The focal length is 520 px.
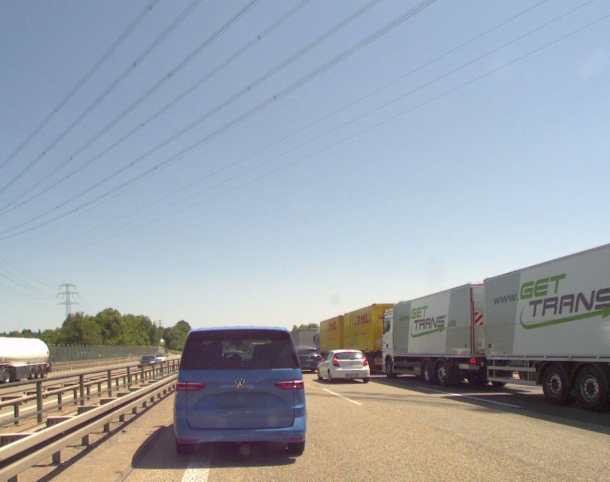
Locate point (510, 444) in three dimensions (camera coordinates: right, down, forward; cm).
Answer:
(315, 313, 820)

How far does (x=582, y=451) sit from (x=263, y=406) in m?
4.69

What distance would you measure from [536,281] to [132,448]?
11657 millimetres

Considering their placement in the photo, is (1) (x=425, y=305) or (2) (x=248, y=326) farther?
(1) (x=425, y=305)

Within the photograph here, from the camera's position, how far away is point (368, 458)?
688 centimetres

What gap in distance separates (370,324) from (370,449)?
77.5 ft

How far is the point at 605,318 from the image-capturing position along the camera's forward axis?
12239 millimetres

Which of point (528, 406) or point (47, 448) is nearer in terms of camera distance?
point (47, 448)

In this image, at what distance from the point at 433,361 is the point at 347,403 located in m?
8.39

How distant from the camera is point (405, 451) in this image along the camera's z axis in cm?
748

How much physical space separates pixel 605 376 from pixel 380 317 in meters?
18.9

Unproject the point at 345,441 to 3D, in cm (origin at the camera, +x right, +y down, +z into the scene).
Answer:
(64, 319, 820)

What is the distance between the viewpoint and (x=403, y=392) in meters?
17.8

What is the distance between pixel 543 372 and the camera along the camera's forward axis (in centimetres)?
1446

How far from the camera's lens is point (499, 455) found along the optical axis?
7330 mm

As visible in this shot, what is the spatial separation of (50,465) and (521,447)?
6758 mm

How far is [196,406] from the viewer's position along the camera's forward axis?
663cm

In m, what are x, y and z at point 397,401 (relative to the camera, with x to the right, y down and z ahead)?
(2.56, 4.46, 14.65)

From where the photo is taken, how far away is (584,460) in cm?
706

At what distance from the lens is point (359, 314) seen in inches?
1319

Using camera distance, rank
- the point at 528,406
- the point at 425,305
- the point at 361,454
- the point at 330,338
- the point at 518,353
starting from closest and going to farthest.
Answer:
the point at 361,454 → the point at 528,406 → the point at 518,353 → the point at 425,305 → the point at 330,338

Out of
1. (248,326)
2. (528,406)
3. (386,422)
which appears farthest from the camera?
(528,406)

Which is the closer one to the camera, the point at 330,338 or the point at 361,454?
the point at 361,454
